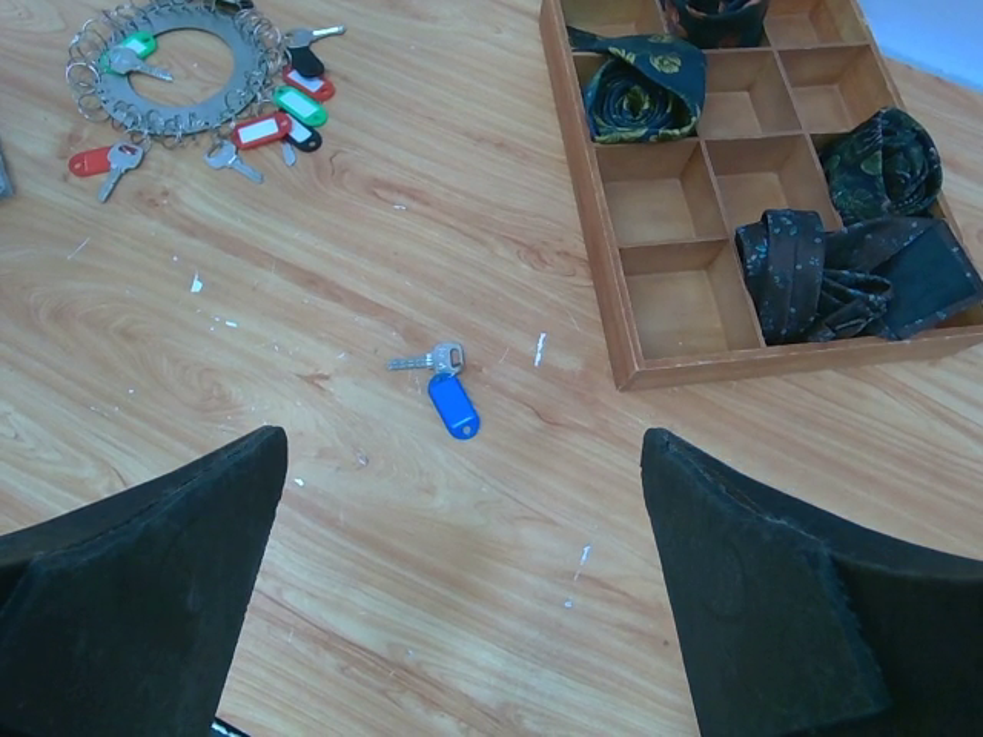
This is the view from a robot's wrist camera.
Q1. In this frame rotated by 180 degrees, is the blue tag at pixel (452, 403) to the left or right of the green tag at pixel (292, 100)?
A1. left

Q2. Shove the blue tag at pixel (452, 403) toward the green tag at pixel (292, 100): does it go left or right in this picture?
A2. left

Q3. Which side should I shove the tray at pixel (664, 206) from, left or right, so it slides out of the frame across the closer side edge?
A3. left

